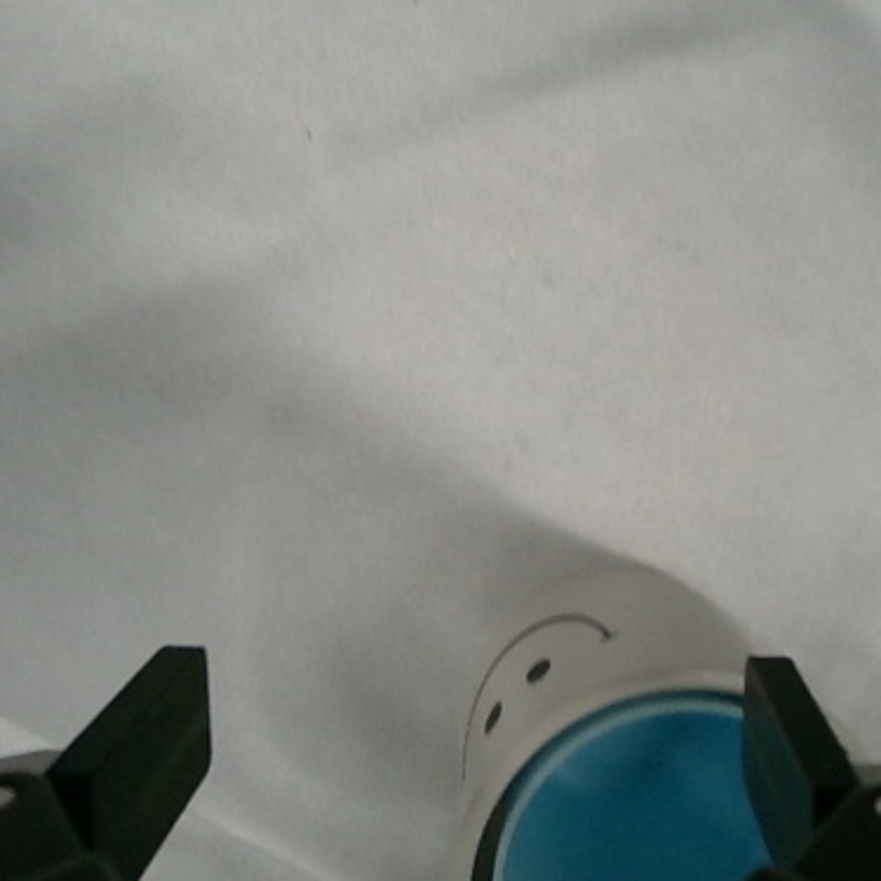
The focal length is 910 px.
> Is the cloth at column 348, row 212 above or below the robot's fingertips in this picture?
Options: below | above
above
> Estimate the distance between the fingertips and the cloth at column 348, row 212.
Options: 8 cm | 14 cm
14 cm
